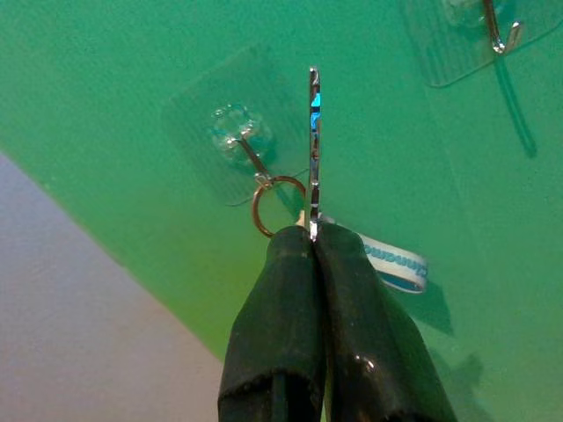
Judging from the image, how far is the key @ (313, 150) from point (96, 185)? around 10.6 centimeters
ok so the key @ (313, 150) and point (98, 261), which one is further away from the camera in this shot point (98, 261)
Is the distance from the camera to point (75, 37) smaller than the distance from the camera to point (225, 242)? yes
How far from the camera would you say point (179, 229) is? around 17.6 centimeters
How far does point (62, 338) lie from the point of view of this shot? around 24.0 centimeters
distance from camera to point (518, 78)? around 13.3 centimeters
